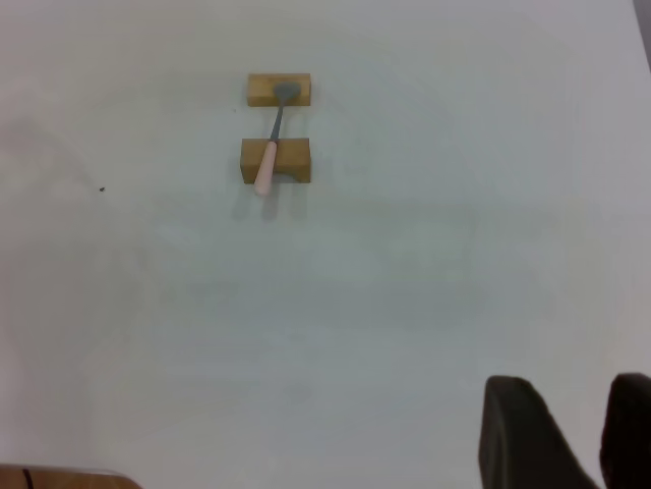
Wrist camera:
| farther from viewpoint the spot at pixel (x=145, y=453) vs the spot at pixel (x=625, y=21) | the spot at pixel (x=625, y=21) |
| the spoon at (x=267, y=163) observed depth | 0.536 m |
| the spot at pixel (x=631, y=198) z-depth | 0.550 m |
